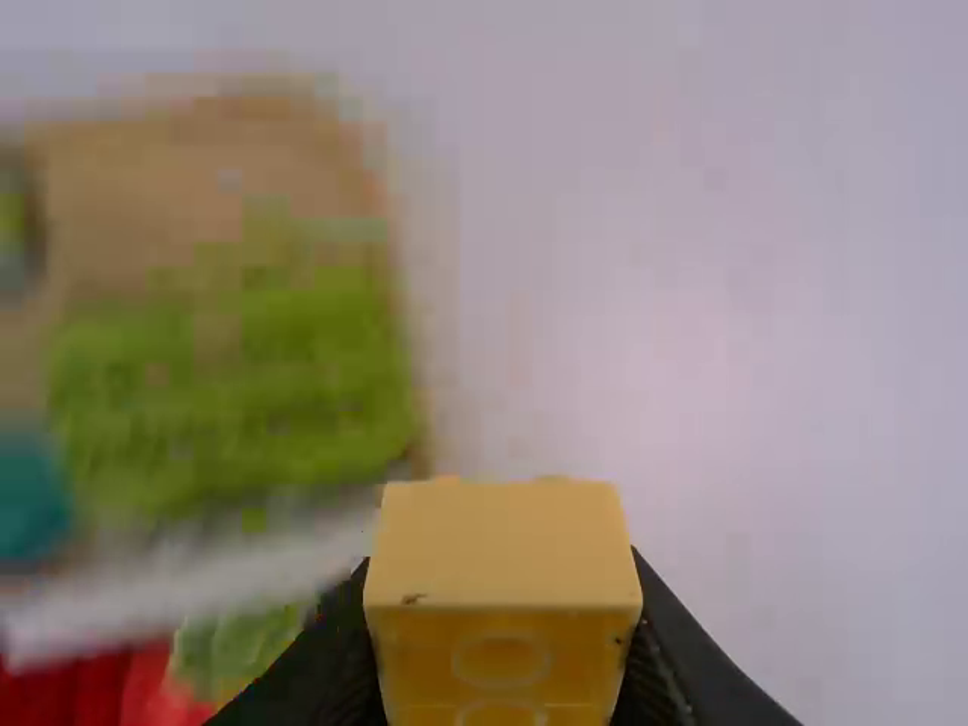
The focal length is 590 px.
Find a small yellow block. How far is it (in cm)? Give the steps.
Pixel: (502, 596)
Endpoints: (365, 601), (642, 601)
Span in the image = 642 - 365 = 277 px
Real span ≈ 3.1 cm
Distance from the camera = focal length * real span / span in the image = 590 * 3.1 / 277 = 6.6 cm
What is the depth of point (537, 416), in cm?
17.7
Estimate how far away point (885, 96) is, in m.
0.170
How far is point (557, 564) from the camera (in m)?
0.068
